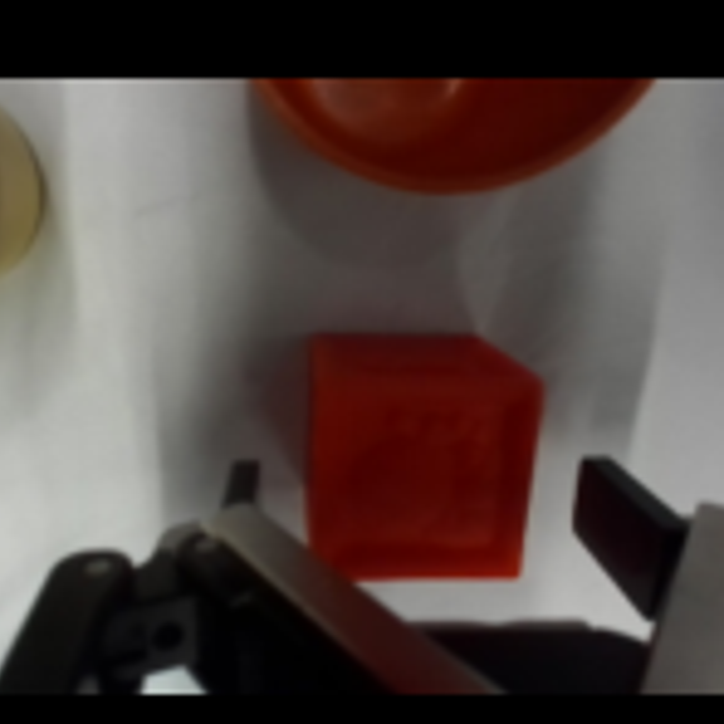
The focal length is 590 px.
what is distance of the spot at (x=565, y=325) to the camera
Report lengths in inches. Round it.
The spot at (x=565, y=325) sits about 8 inches away.
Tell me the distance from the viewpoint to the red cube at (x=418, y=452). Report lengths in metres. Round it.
Depth: 0.15 metres.
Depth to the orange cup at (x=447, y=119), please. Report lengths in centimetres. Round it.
About 17 centimetres.
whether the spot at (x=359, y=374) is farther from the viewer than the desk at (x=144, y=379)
no
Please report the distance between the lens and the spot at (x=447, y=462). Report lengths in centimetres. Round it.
Approximately 15 centimetres.
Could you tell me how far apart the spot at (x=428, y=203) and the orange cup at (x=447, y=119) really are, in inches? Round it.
~1 inch
